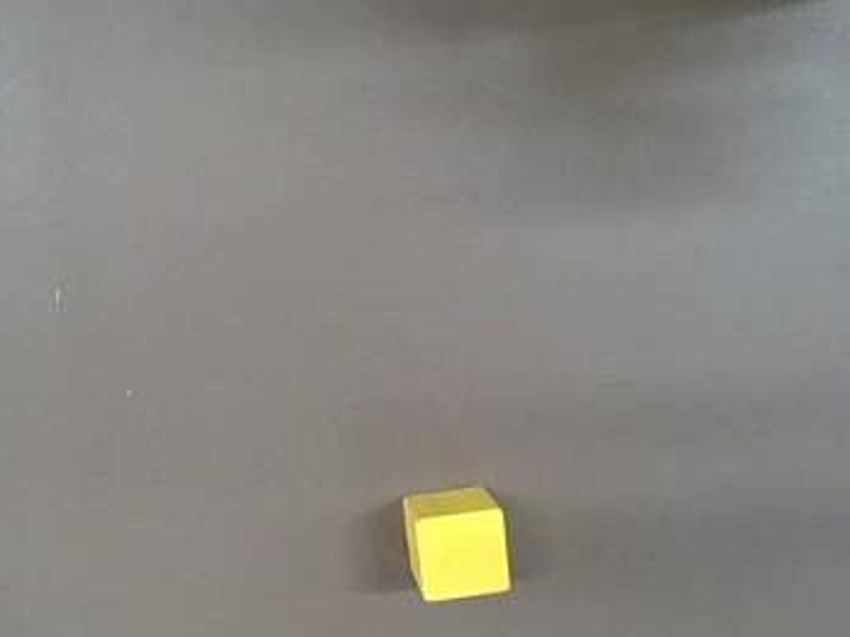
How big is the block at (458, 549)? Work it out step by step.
Actual size ≈ 6.0 cm
Edges: (450, 492), (465, 596)
Size in the image = √((465 - 450)² + (596 - 492)²) = 105 px
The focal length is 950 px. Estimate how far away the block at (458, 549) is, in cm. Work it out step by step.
Distance from the camera = focal length · actual size / size in the image = 950 · 6.0 / 105 = 54.3 cm
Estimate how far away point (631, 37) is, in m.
0.52
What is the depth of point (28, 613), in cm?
58.2
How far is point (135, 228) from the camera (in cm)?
53.3
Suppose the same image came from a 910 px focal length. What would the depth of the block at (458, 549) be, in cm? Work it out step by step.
Distance from the camera = focal length · actual size / size in the image = 910 · 6.0 / 105 = 52.0 cm
